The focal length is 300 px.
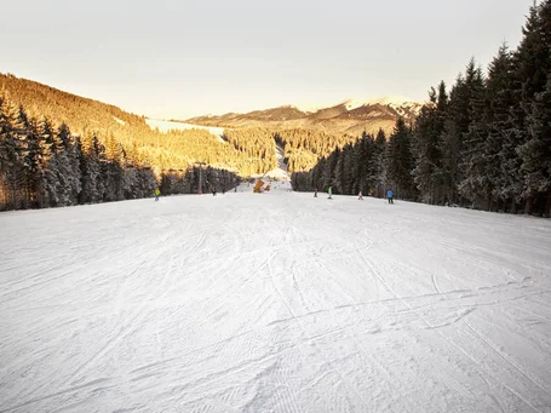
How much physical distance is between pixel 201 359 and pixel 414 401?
1945mm

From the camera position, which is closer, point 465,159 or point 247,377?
point 247,377

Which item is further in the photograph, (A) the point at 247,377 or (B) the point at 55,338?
(B) the point at 55,338

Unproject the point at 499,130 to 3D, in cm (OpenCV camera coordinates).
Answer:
(1648, -565, 2324)

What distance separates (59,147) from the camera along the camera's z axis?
39.1 meters

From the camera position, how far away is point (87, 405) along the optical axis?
230 cm

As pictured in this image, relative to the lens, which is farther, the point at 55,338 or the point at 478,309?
the point at 478,309

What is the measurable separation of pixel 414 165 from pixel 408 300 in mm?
43156

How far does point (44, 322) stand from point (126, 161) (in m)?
62.5

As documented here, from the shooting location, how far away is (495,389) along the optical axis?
2.69 m

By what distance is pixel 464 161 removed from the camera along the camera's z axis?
2940 centimetres

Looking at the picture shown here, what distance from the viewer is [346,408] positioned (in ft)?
7.85

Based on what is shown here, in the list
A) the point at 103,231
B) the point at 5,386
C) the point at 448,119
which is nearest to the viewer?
the point at 5,386

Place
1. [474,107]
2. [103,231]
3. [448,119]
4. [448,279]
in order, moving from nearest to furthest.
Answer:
[448,279], [103,231], [474,107], [448,119]

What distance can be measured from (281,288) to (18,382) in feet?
11.3

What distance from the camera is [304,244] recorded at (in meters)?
8.57

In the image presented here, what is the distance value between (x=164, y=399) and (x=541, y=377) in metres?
3.36

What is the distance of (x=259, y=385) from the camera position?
2.63 m

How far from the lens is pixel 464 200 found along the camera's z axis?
3392 centimetres

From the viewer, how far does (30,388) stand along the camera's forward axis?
2.44m

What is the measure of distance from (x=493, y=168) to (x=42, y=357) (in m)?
28.8

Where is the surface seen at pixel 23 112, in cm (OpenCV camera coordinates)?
(-3230, -1208, 3638)

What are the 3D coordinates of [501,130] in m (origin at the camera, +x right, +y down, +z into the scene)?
(16.43, -5.57, 22.92)
